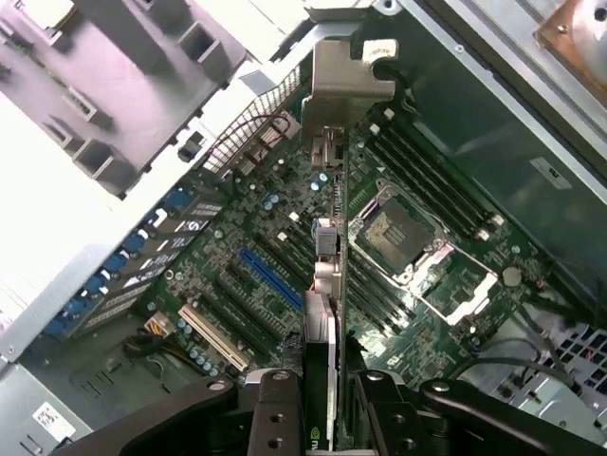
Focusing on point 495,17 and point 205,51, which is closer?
point 205,51

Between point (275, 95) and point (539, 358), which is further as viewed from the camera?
point (539, 358)

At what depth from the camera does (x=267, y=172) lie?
1.221 ft

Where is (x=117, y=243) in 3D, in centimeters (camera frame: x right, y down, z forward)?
(-11.3, 0.7, 22.6)

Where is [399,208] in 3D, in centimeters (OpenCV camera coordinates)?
(9.6, -2.4, 37.1)

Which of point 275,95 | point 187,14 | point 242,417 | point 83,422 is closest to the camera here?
point 242,417

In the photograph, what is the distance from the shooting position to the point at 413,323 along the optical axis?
0.376 m

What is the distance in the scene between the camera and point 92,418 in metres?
0.241

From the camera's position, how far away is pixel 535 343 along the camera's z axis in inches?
15.30

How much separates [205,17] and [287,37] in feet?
0.654

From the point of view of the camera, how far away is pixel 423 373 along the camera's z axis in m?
0.378

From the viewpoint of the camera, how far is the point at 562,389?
29.5cm

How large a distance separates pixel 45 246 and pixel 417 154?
0.398 m

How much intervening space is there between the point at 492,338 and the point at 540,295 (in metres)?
0.069

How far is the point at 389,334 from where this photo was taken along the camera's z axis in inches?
14.75

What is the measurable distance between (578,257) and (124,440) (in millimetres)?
379

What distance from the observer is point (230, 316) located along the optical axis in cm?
37.7

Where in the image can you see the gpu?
(327, 303)
